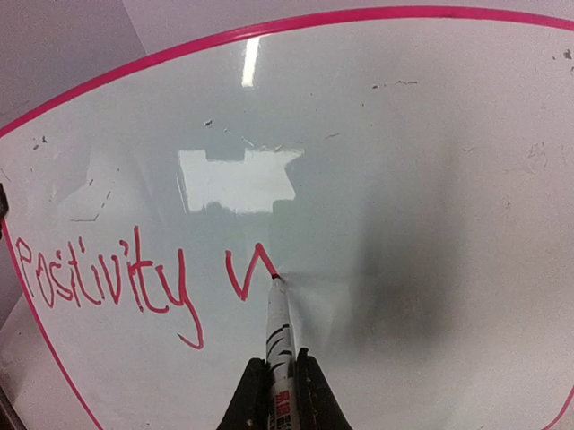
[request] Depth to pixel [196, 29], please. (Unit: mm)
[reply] 560 mm
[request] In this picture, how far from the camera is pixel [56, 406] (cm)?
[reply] 28.5 cm
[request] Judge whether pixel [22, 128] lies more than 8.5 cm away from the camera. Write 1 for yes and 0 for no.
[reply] 1
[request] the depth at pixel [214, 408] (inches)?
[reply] 6.9 in
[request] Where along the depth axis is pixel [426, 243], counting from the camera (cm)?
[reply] 13.0 cm
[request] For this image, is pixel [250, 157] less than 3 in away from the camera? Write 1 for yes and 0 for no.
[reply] 0
